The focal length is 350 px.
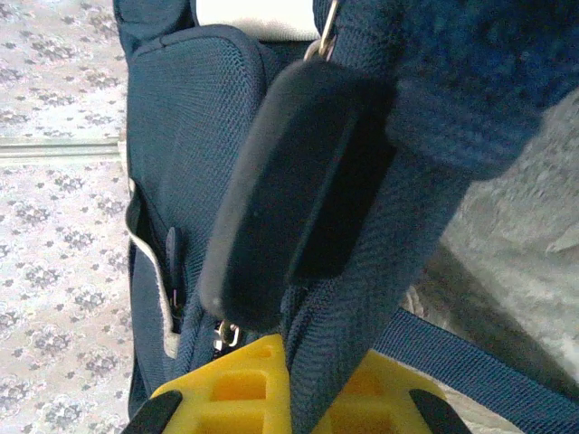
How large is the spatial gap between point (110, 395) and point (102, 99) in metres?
0.507

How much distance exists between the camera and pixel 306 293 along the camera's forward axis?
0.064 m

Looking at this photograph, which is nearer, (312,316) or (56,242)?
(312,316)

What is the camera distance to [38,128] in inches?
24.62

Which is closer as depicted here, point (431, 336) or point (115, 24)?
point (431, 336)

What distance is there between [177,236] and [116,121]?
0.628 metres

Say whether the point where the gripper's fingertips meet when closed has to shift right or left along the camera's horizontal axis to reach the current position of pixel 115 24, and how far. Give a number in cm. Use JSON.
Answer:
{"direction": "left", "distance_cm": 23.5}

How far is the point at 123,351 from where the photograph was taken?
63.0 centimetres

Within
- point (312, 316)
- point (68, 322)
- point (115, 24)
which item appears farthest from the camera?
point (68, 322)

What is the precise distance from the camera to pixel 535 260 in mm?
117

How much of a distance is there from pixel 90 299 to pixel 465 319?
661 millimetres

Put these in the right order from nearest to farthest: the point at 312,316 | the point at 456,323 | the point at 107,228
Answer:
1. the point at 312,316
2. the point at 456,323
3. the point at 107,228

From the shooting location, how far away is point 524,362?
0.411ft

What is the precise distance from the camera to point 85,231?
0.664 metres

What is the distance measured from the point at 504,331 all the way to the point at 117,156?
76.6 centimetres

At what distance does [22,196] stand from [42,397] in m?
0.344

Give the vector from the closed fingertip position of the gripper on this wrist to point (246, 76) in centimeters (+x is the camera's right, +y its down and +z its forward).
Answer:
(-1.4, -7.6, 0.9)

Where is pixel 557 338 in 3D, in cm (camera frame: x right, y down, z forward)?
(8.8, 4.0, 11.6)

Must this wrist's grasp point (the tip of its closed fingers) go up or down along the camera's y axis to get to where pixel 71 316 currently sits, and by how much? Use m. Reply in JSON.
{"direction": "down", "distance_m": 0.137}

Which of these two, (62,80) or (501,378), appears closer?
(501,378)

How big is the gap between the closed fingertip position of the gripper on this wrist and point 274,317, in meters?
0.042

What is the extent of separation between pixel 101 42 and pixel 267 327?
0.567 metres

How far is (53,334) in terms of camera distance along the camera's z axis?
23.17 inches

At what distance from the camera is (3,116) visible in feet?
1.871

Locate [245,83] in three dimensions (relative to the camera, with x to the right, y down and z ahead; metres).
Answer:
(-0.013, -0.039, 0.103)

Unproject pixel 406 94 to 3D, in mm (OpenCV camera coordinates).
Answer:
(16, -17, 49)

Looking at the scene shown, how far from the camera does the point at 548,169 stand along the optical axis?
110 millimetres
